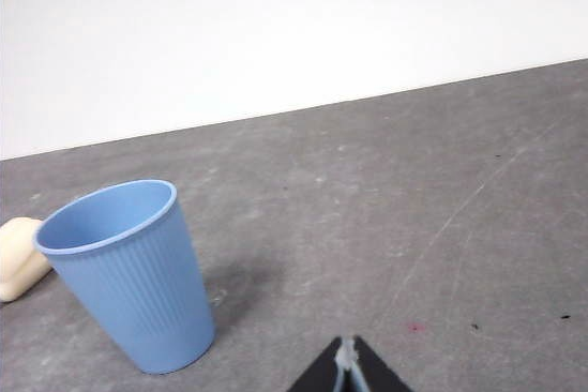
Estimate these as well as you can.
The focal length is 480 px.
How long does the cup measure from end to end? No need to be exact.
120 millimeters.
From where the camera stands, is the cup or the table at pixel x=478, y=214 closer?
The cup.
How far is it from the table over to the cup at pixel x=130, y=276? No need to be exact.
264 millimeters.
